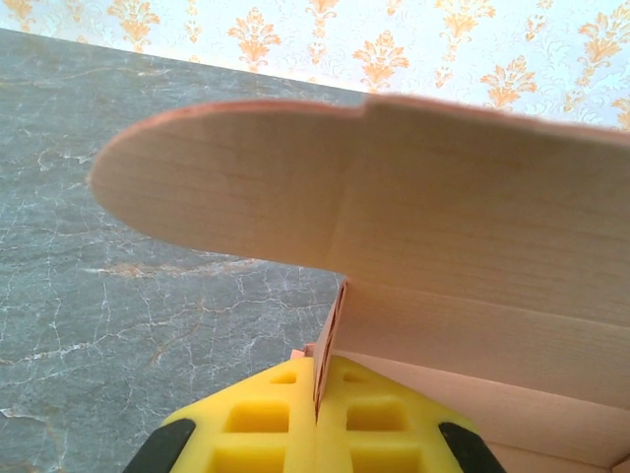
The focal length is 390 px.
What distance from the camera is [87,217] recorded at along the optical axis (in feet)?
0.82

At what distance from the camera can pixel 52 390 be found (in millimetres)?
170

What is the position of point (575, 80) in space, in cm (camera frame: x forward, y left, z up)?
(40.8, -28.2, 16.7)

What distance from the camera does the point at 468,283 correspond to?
0.07 m

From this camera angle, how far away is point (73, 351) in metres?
0.18

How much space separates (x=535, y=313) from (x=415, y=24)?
40.2 cm

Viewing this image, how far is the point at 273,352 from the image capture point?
19.6 cm

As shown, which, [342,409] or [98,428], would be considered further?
[98,428]

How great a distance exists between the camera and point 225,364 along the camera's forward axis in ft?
0.62

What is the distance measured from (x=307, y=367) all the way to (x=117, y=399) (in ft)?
0.42

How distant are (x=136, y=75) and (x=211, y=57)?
92 millimetres

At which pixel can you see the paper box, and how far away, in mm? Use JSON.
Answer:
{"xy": [443, 207], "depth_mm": 55}

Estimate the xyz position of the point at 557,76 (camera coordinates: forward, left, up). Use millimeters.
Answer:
(408, -263, 171)

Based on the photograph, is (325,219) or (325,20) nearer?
(325,219)

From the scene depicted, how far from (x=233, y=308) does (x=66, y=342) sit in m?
0.08

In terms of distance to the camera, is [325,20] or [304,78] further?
[304,78]

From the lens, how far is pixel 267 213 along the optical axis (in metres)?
0.06

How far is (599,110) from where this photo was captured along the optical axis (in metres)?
0.42
